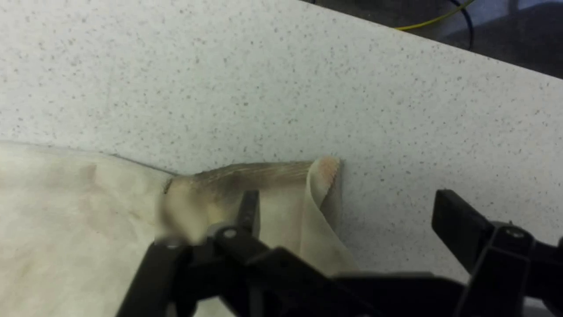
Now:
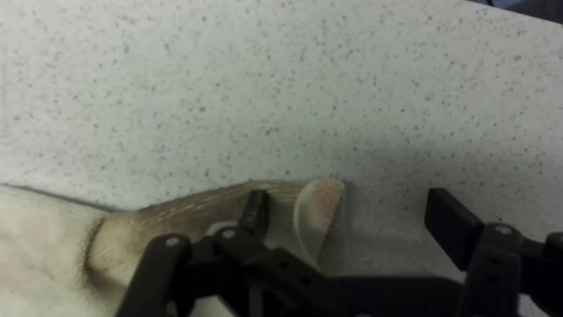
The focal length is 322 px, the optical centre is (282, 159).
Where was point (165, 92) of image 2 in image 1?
[221, 91]
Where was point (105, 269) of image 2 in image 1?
[171, 214]
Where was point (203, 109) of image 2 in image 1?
[246, 104]
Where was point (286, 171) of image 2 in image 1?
[301, 150]
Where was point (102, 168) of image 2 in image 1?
[171, 143]
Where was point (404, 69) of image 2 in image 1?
[384, 82]
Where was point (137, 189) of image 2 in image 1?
[194, 159]
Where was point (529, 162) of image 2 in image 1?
[468, 150]
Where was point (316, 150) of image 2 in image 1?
[322, 136]
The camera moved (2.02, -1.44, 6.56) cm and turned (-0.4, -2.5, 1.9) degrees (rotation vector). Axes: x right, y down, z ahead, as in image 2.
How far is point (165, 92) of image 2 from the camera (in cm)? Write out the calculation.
In image 1: (221, 91)
Lens distortion: small
Corrected for the turn = (221, 91) rotated by (0.4, 2.5, -1.9) degrees = (233, 91)
Parallax in x = 233 - 165 = 68 px
Pixels from centre = 233 - 282 = -49 px
Depth = (focal length * move right - pixels from centre * move ahead) / parallax = (322 * 2.02 - (-49) * 6.56) / 68 = (650.44 - (-321.44)) / 68 = 971.88 / 68 = 14.3 cm
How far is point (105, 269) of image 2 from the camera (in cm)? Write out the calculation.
In image 1: (171, 214)
Lens distortion: small
Corrected for the turn = (171, 214) rotated by (0.4, 2.5, -1.9) degrees = (188, 214)
Parallax in x = 188 - 105 = 83 px
Pixels from centre = 188 - 282 = -94 px
Depth = (focal length * move right - pixels from centre * move ahead) / parallax = (322 * 2.02 - (-94) * 6.56) / 83 = (650.44 - (-616.64)) / 83 = 1267.08 / 83 = 15.3 cm
